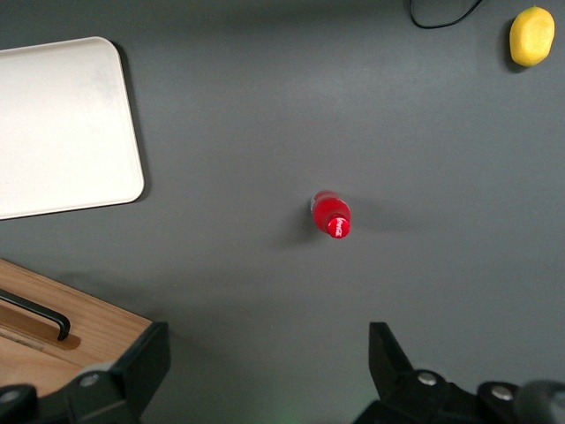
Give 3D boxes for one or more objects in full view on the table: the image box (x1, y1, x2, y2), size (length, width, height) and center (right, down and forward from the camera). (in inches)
red bottle: [311, 191, 350, 238]; [1.9, 1.8, 6.1]; [2.8, -0.1, 20.1] in

